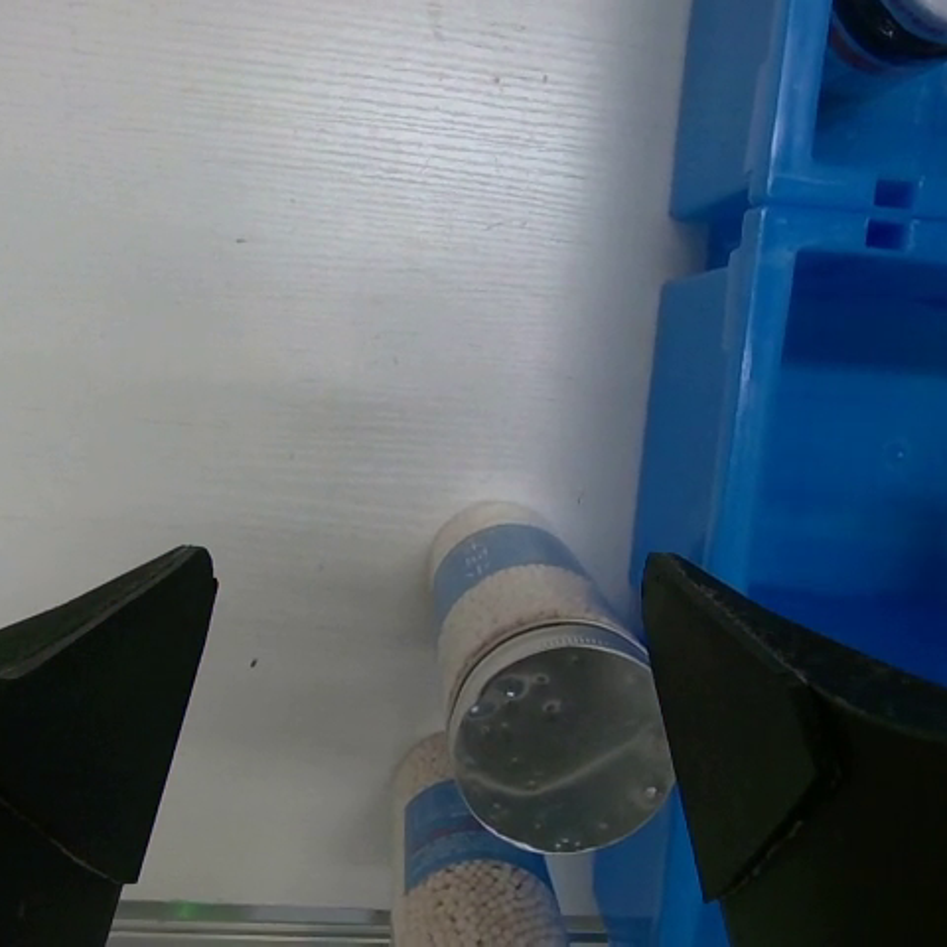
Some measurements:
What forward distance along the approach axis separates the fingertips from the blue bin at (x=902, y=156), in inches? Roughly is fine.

8

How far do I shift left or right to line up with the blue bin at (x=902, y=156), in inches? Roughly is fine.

7 to the right

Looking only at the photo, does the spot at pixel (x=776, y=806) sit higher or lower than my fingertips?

lower

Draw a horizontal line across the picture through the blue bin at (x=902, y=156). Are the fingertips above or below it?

below

